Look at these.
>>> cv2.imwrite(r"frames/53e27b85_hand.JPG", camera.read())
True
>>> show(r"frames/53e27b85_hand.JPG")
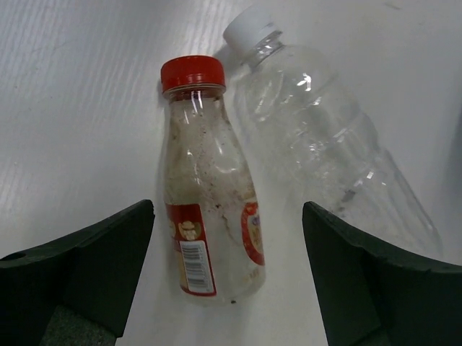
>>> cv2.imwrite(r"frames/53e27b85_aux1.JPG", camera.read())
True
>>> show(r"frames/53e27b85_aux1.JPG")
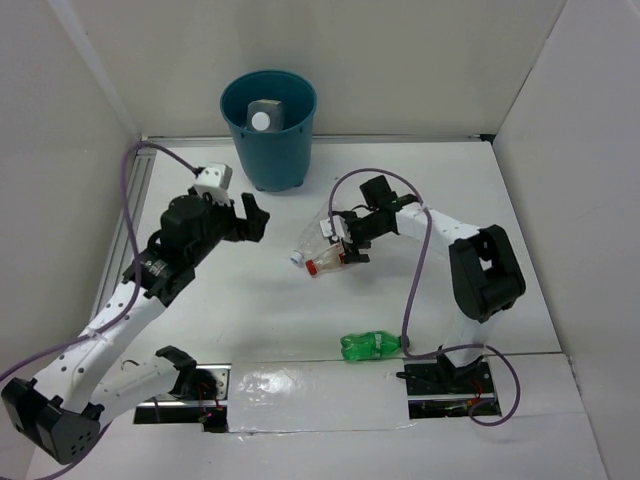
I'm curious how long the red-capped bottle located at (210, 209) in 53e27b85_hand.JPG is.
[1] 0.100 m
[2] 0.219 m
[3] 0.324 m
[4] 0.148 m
[4]
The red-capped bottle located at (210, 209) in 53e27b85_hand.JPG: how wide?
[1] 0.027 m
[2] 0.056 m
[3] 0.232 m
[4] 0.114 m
[2]
